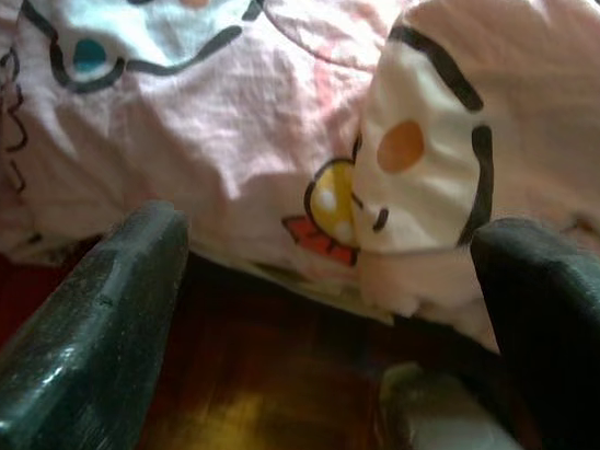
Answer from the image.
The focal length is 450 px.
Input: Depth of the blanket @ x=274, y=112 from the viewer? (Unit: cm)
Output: Approximately 27.8 centimeters.
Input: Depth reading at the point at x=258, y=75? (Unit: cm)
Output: Approximately 28.2 centimeters.
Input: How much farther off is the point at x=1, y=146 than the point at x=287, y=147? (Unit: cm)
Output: Approximately 8.6 centimeters.
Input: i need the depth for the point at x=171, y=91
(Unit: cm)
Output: Approximately 28.1 centimeters.
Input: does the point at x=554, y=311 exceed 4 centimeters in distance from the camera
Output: Yes.
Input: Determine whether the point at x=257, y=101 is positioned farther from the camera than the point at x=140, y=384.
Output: Yes.
